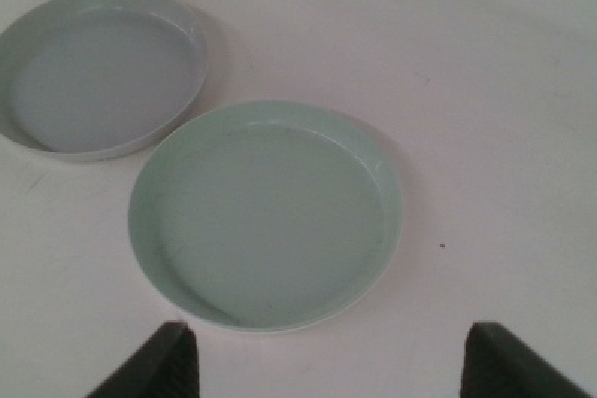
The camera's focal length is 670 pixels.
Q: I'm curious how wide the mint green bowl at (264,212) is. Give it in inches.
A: Just about 7.1 inches.
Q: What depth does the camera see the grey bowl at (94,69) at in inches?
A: Somewhere near 22.0 inches.
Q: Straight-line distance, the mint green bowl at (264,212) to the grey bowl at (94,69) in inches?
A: I get 8.1 inches.
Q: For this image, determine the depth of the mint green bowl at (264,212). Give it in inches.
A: It's about 18.3 inches away.
